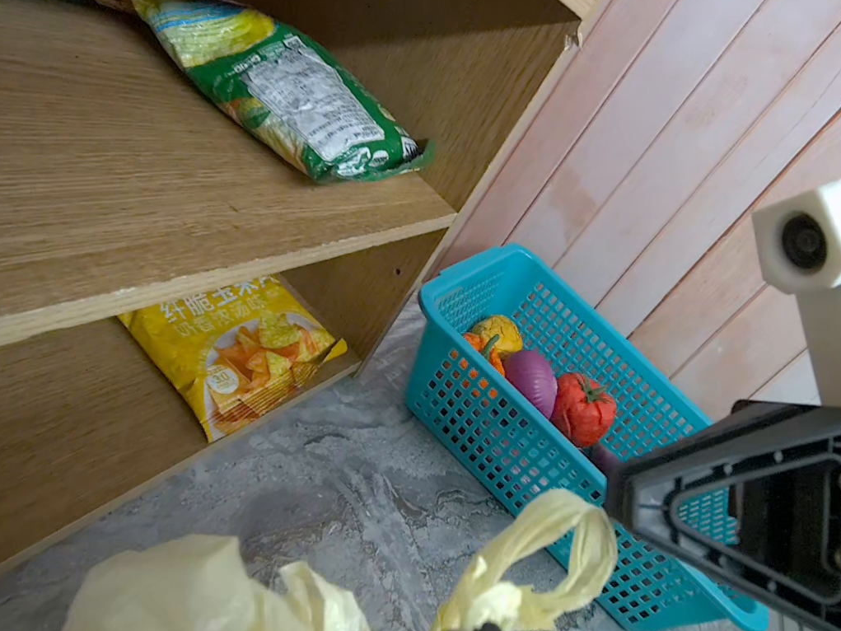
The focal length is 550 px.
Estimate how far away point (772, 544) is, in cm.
18.7
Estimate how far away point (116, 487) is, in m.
0.293
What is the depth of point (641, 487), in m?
0.169
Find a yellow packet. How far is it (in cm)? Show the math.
Location: (240, 347)
Endpoints: (170, 381), (290, 292)
Apparent span = √((290 − 170)² + (381 − 292)²) = 149 px
True span ≈ 10.9 cm
Depth = focal length × true span ÷ apparent span = 550 × 10.9 ÷ 149 = 40.2 cm
